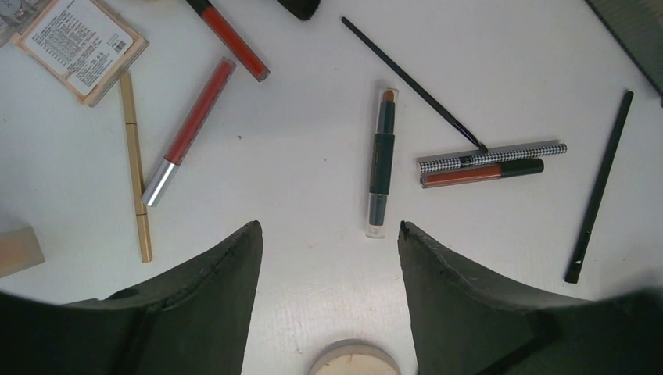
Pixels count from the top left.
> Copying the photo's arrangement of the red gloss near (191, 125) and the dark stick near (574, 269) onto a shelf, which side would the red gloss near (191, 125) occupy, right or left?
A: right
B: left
B
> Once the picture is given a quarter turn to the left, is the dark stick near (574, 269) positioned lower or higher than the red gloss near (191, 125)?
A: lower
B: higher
B
